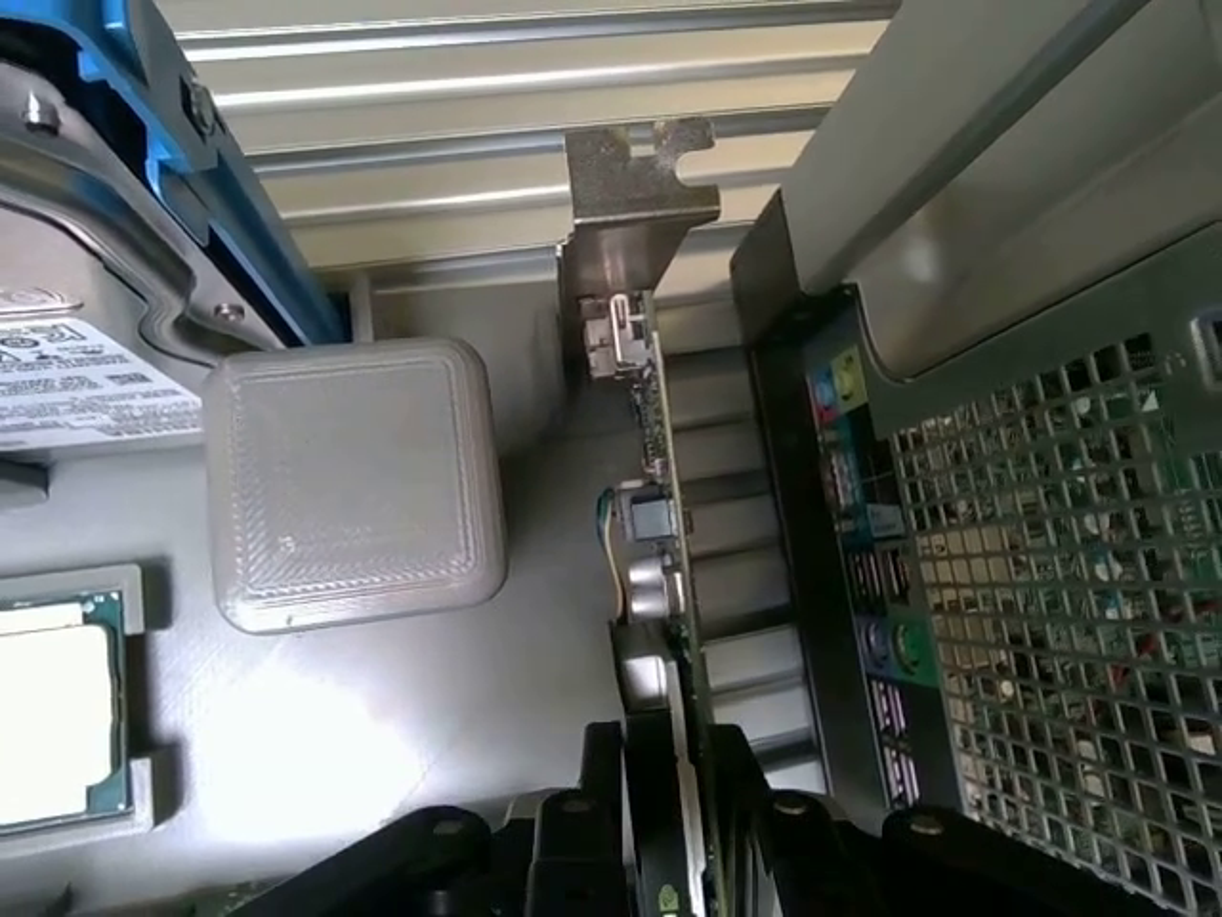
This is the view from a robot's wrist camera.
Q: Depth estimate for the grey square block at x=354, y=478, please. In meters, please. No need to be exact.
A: 0.08 meters
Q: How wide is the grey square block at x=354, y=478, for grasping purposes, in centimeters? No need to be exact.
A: 3 centimeters
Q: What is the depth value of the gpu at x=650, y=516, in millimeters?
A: 132 millimeters
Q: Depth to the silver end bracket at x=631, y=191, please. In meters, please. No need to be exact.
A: 0.10 meters
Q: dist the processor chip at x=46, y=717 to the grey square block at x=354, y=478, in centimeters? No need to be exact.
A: 16 centimeters
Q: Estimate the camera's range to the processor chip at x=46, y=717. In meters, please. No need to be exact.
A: 0.18 meters
